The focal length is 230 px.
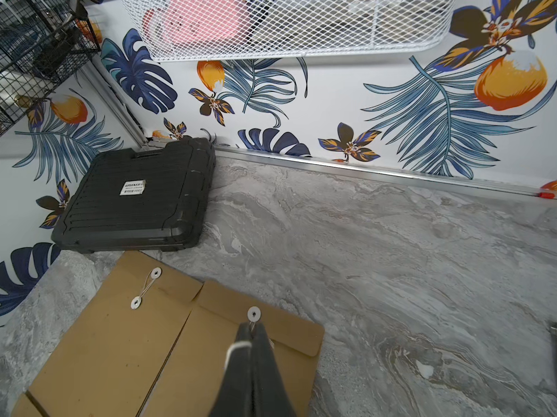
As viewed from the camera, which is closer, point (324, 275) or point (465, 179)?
point (324, 275)

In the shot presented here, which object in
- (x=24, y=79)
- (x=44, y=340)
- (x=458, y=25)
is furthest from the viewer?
(x=44, y=340)

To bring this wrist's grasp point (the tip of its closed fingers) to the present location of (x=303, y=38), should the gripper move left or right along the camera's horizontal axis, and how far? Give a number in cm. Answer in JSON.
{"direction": "right", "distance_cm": 3.8}

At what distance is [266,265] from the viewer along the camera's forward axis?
0.476 metres

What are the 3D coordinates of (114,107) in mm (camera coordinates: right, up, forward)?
(-510, 293, 667)

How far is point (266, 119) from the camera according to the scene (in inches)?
22.74

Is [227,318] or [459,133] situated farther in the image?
[459,133]

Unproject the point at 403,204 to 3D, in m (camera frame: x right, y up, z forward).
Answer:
(0.251, 0.009, 0.508)

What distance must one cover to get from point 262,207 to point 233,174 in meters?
0.139

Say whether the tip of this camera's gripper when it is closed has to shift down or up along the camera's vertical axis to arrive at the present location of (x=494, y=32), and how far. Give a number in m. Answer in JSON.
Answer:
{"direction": "up", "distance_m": 0.264}

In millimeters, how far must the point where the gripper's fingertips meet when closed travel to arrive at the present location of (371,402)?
358

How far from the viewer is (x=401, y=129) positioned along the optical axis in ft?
1.609

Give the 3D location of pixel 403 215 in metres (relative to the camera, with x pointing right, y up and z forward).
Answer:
(0.245, -0.012, 0.496)

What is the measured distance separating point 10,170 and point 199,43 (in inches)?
22.18

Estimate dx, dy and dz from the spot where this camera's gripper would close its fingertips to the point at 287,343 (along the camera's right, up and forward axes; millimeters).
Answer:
(23, -160, 299)

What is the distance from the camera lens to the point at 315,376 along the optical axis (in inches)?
14.75

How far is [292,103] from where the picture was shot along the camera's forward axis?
51.8 centimetres

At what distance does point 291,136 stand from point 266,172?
105 mm

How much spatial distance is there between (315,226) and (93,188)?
56.6 cm

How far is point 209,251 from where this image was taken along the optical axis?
1.667 feet

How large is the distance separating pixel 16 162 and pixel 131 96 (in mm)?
332

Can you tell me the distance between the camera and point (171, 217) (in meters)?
0.473

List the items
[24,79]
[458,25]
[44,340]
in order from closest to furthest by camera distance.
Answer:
1. [458,25]
2. [24,79]
3. [44,340]

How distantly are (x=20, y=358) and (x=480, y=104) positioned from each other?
3.185 feet

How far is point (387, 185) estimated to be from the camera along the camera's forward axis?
21.15 inches

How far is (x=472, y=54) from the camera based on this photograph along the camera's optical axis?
0.360 meters

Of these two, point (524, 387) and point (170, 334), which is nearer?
point (524, 387)
